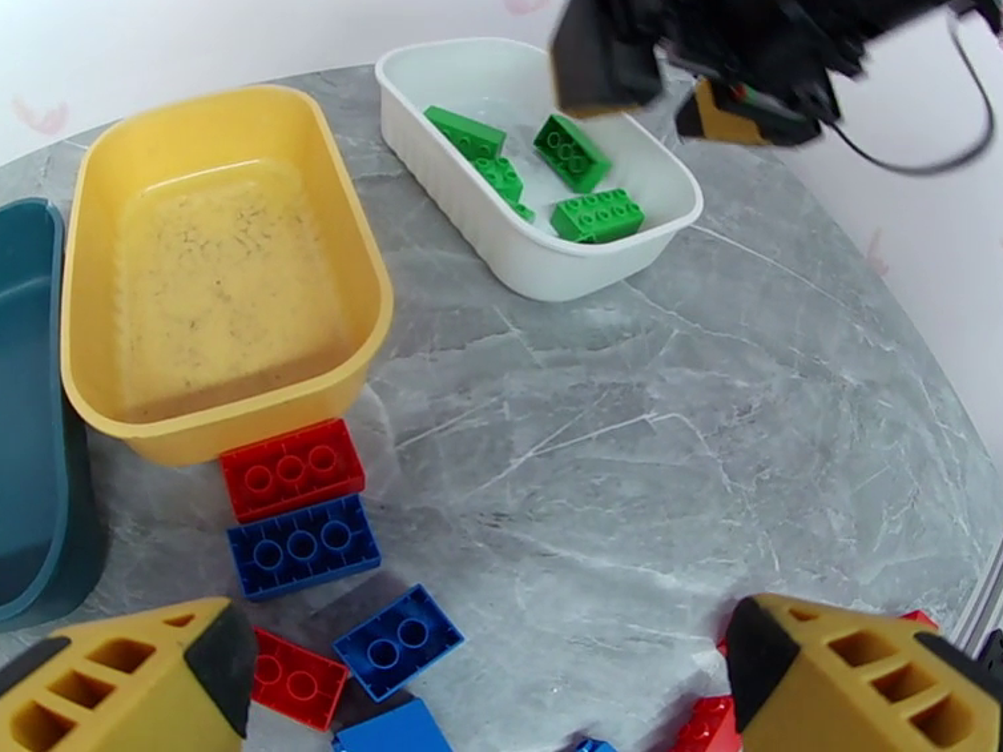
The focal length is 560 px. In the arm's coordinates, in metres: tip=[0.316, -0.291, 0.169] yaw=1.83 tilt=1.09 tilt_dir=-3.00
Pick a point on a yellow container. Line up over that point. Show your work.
Yellow container: pixel (226, 286)
Where the gripper would land: (423, 665)
Gap right in the image: about -0.129 m
Gap up in the image: about 0.196 m
Image right, in the arm's axes = (cos(yaw), sin(yaw)) = (cos(1.83), sin(1.83)) = (-0.256, 0.967)
Image up, in the arm's axes = (-sin(yaw), cos(yaw)) = (-0.967, -0.256)
Move = gap right * image right + gap up * image up = -0.129 * (-0.256, 0.967) + 0.196 * (-0.967, -0.256) = (-0.157, -0.175) m
Target = tip + move = (0.316, -0.291) + (-0.157, -0.175) = (0.159, -0.466) m
Length of the move = sqrt((-0.157)^2 + (-0.175)^2) = 0.235 m
Lined up already (within 0.02 m)? 0.235 >= 0.02, so no
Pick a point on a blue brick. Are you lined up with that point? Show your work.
Blue brick: pixel (315, 545)
Where the gripper would land: (423, 665)
Gap right in the image: about -0.049 m
Gap up in the image: about 0.049 m
Image right, in the arm's axes = (cos(yaw), sin(yaw)) = (cos(1.83), sin(1.83)) = (-0.256, 0.967)
Image up, in the arm's axes = (-sin(yaw), cos(yaw)) = (-0.967, -0.256)
Move = gap right * image right + gap up * image up = -0.049 * (-0.256, 0.967) + 0.049 * (-0.967, -0.256) = (-0.035, -0.060) m
Target = tip + move = (0.316, -0.291) + (-0.035, -0.060) = (0.281, -0.351) m
Length of the move = sqrt((-0.035)^2 + (-0.060)^2) = 0.069 m
Lined up (within 0.02 m)? 0.069 >= 0.02, so no
